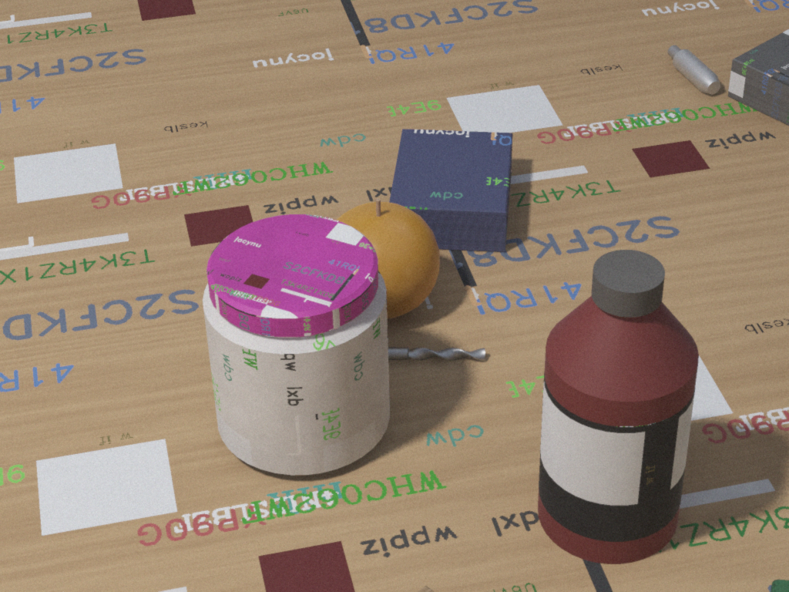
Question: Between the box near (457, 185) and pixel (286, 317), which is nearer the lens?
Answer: pixel (286, 317)

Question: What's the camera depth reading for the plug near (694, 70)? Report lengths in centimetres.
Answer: 105.2 cm

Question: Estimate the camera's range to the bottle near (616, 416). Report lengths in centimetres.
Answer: 67.3 cm

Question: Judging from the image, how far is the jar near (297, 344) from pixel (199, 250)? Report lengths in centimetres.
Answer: 22.1 cm

